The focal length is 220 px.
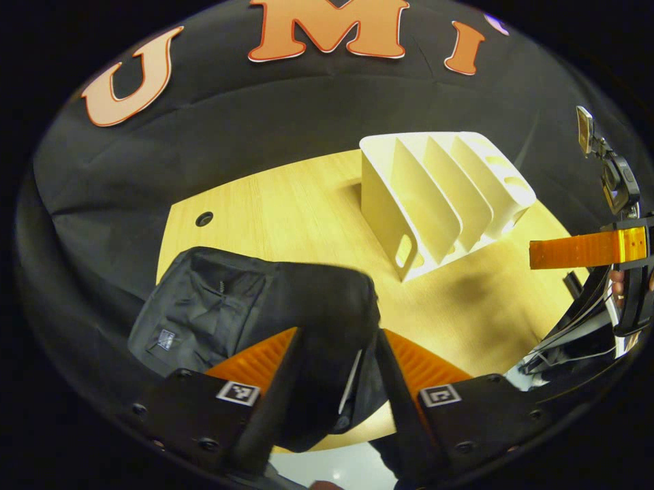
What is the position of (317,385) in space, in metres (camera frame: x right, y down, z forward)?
(-0.016, 0.220, 0.243)

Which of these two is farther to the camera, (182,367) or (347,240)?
(347,240)

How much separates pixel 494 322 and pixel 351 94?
671 mm

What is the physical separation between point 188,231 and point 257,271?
0.318 metres

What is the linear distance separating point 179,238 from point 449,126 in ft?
2.969

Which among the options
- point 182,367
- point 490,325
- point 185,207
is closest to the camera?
point 182,367

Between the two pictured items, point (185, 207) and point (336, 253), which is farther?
point (185, 207)

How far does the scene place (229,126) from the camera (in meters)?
0.427

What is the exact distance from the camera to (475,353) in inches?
10.80

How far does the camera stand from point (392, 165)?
417 mm

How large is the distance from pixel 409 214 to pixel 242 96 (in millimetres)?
489

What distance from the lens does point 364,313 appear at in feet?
1.014

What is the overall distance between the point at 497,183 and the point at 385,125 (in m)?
0.368

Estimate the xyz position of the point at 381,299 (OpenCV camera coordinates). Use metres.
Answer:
(0.094, 0.107, 0.360)

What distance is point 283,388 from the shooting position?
75 mm

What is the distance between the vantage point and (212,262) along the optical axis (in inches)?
14.40

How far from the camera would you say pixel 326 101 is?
441mm

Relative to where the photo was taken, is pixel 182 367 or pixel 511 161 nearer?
pixel 182 367

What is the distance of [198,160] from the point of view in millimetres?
487

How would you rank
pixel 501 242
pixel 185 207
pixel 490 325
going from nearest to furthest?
pixel 490 325 → pixel 501 242 → pixel 185 207

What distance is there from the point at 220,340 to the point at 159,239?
57.0 cm

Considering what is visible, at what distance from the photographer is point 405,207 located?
0.434m

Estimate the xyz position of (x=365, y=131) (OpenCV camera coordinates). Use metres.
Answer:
(0.107, -0.379, 0.549)
